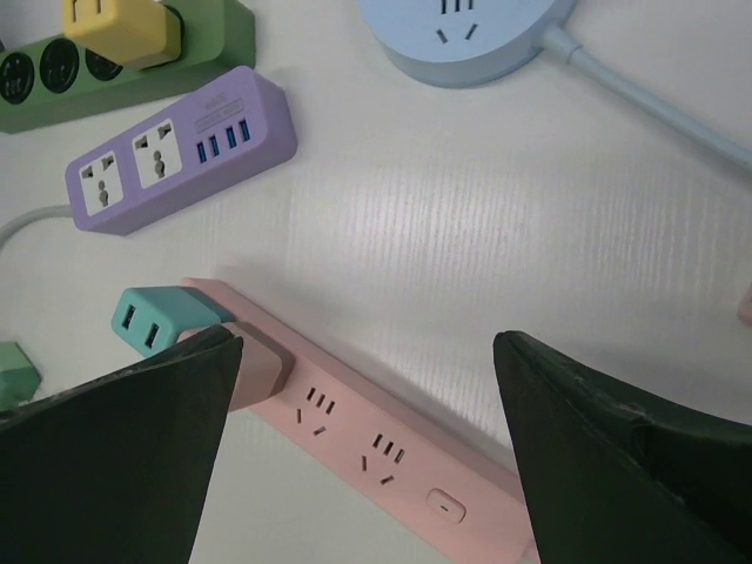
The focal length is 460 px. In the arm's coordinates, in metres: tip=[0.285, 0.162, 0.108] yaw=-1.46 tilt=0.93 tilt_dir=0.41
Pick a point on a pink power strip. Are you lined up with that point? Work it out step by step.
Pink power strip: pixel (458, 499)
Where the gripper would land if lowered vertically: (438, 315)
Gap right in the image ≈ 0.017 m
Gap up in the image ≈ -0.082 m
Image right, in the arm's axes = (cos(yaw), sin(yaw)) = (cos(-1.46), sin(-1.46)) = (0.111, -0.994)
Image up, in the arm's axes = (-sin(yaw), cos(yaw)) = (0.994, 0.111)
Move = gap right * image right + gap up * image up = 0.017 * (0.111, -0.994) + (-0.082) * (0.994, 0.111) = (-0.080, -0.026) m
Target = tip + move = (0.285, 0.162) + (-0.080, -0.026) = (0.205, 0.136) m
Length of the move = sqrt((-0.080)^2 + (-0.026)^2) = 0.084 m
Lined up (within 0.02 m)? 0.084 >= 0.02, so no
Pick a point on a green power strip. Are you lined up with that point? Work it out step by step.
Green power strip: pixel (55, 81)
Where the gripper would land if lowered vertically: (438, 315)
Gap right in the image ≈ -0.257 m
Gap up in the image ≈ 0.150 m
Image right, in the arm's axes = (cos(yaw), sin(yaw)) = (cos(-1.46), sin(-1.46)) = (0.111, -0.994)
Image up, in the arm's axes = (-sin(yaw), cos(yaw)) = (0.994, 0.111)
Move = gap right * image right + gap up * image up = -0.257 * (0.111, -0.994) + 0.150 * (0.994, 0.111) = (0.121, 0.272) m
Target = tip + move = (0.285, 0.162) + (0.121, 0.272) = (0.406, 0.434) m
Length of the move = sqrt(0.121^2 + 0.272^2) = 0.298 m
Lined up (within 0.02 m)? 0.298 >= 0.02, so no
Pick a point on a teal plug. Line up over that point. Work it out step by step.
Teal plug: pixel (149, 320)
Where the gripper would land if lowered vertically: (438, 315)
Gap right in the image ≈ -0.123 m
Gap up in the image ≈ -0.001 m
Image right, in the arm's axes = (cos(yaw), sin(yaw)) = (cos(-1.46), sin(-1.46)) = (0.111, -0.994)
Image up, in the arm's axes = (-sin(yaw), cos(yaw)) = (0.994, 0.111)
Move = gap right * image right + gap up * image up = -0.123 * (0.111, -0.994) + (-0.001) * (0.994, 0.111) = (-0.015, 0.122) m
Target = tip + move = (0.285, 0.162) + (-0.015, 0.122) = (0.270, 0.284) m
Length of the move = sqrt((-0.015)^2 + 0.122^2) = 0.123 m
Lined up before moving (within 0.02 m)? 0.123 >= 0.02, so no
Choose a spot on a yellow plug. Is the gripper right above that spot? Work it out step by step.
Yellow plug: pixel (134, 34)
Where the gripper would land if lowered vertically: (438, 315)
Gap right in the image ≈ -0.149 m
Gap up in the image ≈ 0.146 m
Image right, in the arm's axes = (cos(yaw), sin(yaw)) = (cos(-1.46), sin(-1.46)) = (0.111, -0.994)
Image up, in the arm's axes = (-sin(yaw), cos(yaw)) = (0.994, 0.111)
Move = gap right * image right + gap up * image up = -0.149 * (0.111, -0.994) + 0.146 * (0.994, 0.111) = (0.129, 0.164) m
Target = tip + move = (0.285, 0.162) + (0.129, 0.164) = (0.414, 0.326) m
Length of the move = sqrt(0.129^2 + 0.164^2) = 0.209 m
Lined up (within 0.02 m)? 0.209 >= 0.02, so no
